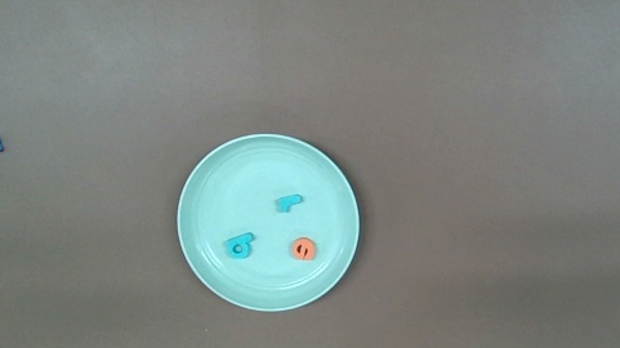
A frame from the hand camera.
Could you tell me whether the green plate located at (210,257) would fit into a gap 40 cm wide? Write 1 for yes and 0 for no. 1
